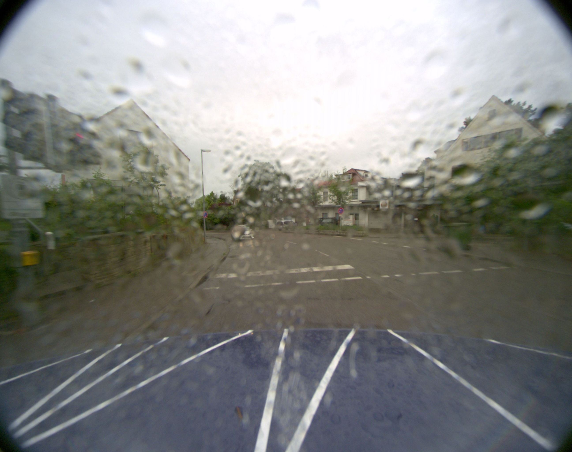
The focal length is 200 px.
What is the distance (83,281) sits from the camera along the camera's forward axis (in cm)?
463

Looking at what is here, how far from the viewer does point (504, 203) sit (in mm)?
16651

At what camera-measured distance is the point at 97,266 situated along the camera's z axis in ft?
15.7

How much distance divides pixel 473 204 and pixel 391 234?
8417 millimetres

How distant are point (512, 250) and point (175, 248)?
13388mm

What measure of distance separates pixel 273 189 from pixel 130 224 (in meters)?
36.6

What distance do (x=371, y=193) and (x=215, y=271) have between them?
27.2 m

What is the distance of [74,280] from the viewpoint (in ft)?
17.4

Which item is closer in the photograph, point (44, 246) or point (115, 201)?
point (44, 246)

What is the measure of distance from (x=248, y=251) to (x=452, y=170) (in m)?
25.1

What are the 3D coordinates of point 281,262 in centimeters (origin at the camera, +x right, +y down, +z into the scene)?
(-24, 148, 863)

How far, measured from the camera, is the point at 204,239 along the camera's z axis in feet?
59.6

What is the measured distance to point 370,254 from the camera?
33.8 ft

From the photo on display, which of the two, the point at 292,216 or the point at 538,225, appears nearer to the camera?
the point at 538,225

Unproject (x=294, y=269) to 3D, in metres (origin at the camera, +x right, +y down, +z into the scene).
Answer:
(0.31, 1.65, 8.07)

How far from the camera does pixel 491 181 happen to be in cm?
1726

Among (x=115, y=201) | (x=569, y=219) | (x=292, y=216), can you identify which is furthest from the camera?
(x=292, y=216)

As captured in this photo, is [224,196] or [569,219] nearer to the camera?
[569,219]

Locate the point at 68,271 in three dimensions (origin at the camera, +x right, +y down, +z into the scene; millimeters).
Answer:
(-6045, 1193, 5568)

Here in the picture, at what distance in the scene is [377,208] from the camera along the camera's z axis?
26.8m

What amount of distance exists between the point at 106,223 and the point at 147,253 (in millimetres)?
2267

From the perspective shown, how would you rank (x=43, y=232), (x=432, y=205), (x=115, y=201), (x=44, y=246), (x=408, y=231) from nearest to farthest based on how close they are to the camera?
(x=44, y=246) → (x=43, y=232) → (x=115, y=201) → (x=432, y=205) → (x=408, y=231)

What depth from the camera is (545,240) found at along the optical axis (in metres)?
6.90
